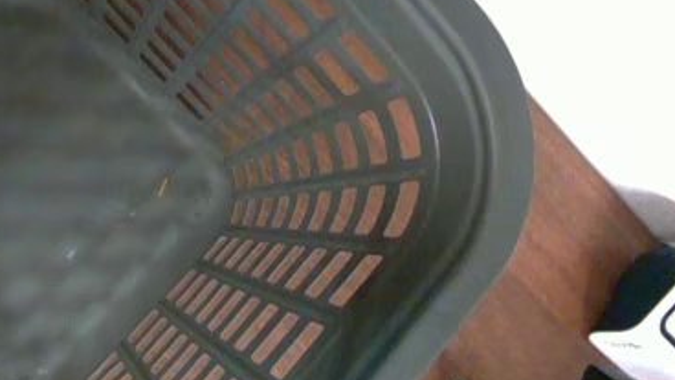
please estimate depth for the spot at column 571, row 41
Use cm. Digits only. 52.9
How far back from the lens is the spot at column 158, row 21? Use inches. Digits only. 13.6
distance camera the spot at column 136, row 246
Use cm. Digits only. 40.6
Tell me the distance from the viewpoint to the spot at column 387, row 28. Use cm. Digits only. 22.3
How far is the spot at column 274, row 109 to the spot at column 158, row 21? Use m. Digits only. 0.089
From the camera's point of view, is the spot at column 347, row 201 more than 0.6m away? Nope
